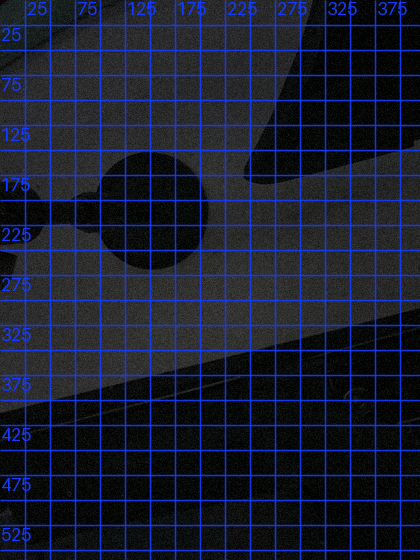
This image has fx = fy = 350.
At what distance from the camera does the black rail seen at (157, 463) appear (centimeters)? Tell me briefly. Roughly 38.7 cm from the viewpoint.
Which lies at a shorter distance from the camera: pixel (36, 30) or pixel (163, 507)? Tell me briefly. That would be pixel (36, 30).
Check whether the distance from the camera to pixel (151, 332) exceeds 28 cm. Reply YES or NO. YES.
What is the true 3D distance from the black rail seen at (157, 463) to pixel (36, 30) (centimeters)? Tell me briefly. Close to 44.1 cm.
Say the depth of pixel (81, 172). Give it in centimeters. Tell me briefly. About 33.5 cm.
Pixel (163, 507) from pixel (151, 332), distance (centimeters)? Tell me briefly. The distance is about 21.4 cm.
